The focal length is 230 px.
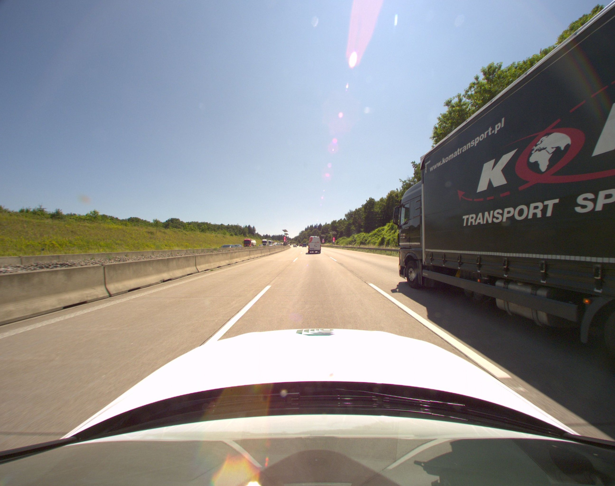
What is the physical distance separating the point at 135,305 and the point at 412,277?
27.1 feet

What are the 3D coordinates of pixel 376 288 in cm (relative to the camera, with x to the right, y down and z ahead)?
(213, 153, 757)

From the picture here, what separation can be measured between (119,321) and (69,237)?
38.9 m

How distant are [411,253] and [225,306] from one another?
19.6 feet

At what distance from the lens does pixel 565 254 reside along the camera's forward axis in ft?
9.52

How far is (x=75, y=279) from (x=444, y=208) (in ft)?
32.6

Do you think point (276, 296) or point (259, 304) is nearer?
point (259, 304)

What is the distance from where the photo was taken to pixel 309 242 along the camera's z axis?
113ft

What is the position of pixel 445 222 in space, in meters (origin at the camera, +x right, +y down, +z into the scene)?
(3.23, -0.45, 5.57)

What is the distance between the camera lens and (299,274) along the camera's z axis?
38.5 feet

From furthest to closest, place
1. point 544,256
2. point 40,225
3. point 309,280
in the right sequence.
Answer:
point 40,225 → point 309,280 → point 544,256

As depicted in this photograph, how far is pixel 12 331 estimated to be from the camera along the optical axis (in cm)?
438

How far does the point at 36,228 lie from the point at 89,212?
1335cm

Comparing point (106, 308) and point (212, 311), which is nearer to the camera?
point (212, 311)

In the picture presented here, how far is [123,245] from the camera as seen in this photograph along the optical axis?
125 ft

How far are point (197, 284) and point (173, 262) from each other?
9.16 ft

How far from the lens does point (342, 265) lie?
15.6 m

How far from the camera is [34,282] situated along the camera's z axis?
5403mm

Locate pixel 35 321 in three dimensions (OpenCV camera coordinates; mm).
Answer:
(-5996, 1706, 4996)

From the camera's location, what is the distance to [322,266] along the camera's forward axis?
596 inches

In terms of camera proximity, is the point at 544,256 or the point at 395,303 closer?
the point at 544,256

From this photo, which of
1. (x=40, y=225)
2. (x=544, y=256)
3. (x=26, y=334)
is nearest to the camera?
(x=544, y=256)

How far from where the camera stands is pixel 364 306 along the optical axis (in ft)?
18.2
